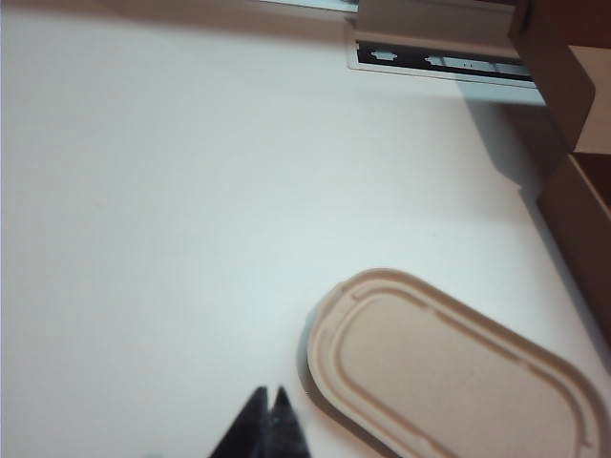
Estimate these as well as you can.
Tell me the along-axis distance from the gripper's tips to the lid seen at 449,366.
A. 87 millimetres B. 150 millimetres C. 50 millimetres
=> B. 150 millimetres
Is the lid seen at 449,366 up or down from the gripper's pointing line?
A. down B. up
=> A. down
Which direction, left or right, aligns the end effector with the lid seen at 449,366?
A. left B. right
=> B. right
